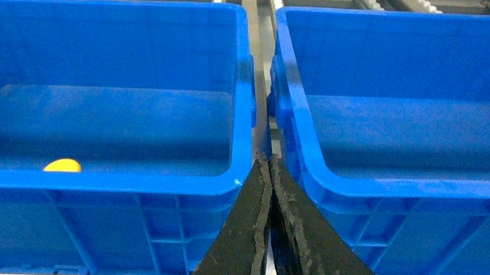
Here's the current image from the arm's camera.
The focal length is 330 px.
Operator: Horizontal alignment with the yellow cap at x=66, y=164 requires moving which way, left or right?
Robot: left
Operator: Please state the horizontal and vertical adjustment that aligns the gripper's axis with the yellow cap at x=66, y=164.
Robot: left 18.6 cm / down 15.5 cm
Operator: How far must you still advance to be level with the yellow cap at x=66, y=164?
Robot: roughly 17.3 cm
